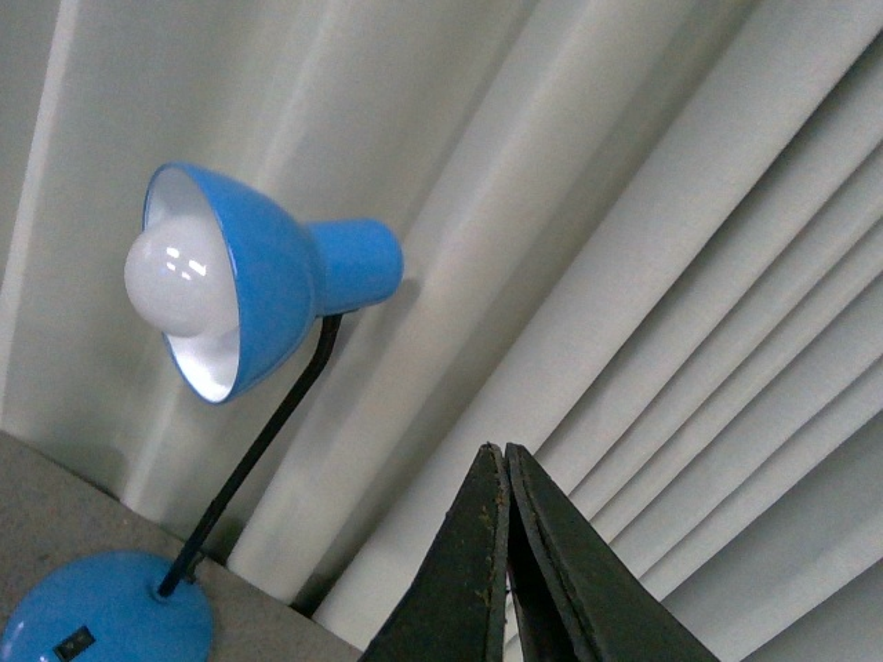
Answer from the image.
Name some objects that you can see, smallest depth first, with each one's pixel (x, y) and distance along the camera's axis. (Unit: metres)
blue desk lamp: [184, 204]; 0.247 m
white curtain: [642, 240]; 0.316 m

